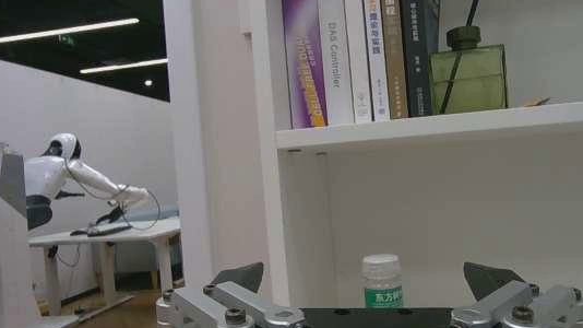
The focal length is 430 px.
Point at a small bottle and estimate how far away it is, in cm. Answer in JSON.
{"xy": [382, 291], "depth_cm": 44.5}
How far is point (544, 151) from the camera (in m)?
0.623
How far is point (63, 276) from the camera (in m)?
3.628
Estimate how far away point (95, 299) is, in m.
3.871
